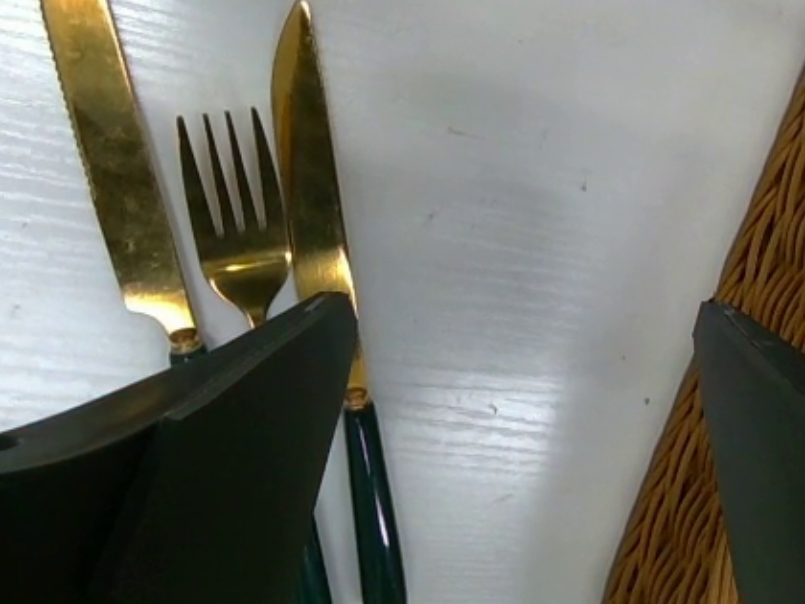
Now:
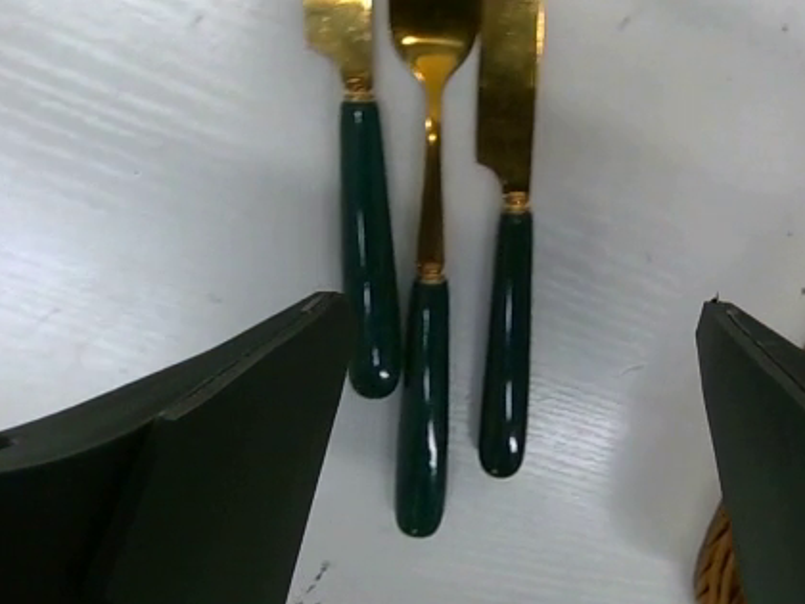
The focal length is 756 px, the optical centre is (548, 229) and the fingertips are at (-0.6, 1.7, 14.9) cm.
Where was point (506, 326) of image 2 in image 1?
[371, 499]
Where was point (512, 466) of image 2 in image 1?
out of view
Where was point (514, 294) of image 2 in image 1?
[370, 471]
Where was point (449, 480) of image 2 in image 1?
out of view
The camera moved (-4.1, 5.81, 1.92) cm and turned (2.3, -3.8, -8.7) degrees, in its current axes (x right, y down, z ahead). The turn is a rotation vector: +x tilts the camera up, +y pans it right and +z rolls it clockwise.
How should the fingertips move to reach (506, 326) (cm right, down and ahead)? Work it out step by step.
Match in image 1: (371, 499)
Lens distortion: small
With the camera's turn undone = (371, 499) rotated by (-2.3, 3.8, 8.7) degrees = (380, 503)
Parallax in y = 503 - 326 = 177 px
Pixels from centre = 503 - 229 = 274 px
Depth = (focal length * move down - pixels from centre * move ahead) / parallax = (756 * 5.81 - 274 * 1.92) / 177 = (4392.36 - 526.08) / 177 = 3866.28 / 177 = 21.8 cm
Right of the camera = (x - centre x) * depth / focal length = (506 - 548) * 21.8 / 756 = -1.2 cm
Down from the camera = (y - centre y) * depth / focal length = (326 - 229) * 21.8 / 756 = 2.8 cm
Offset = (right, down, depth) - fingertips = (-1.2, 2.8, 21.8) - (-0.6, 1.7, 14.9) = (-0.6, 1.1, 6.9) cm
Between the fingers? no
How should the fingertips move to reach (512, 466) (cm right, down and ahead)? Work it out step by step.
Match in image 1: out of view, so can't triangulate
Depth by eye ~ 22.3 cm
Right of the camera = (x - centre x) * depth / focal length = (512 - 548) * 22.3 / 756 = -1.1 cm
Down from the camera = (y - centre y) * depth / focal length = (466 - 229) * 22.3 / 756 = 7.0 cm
Offset = (right, down, depth) - fingertips = (-1.1, 7.0, 22.3) - (-0.6, 1.7, 14.9) = (-0.5, 5.3, 7.4) cm
Between the fingers? no
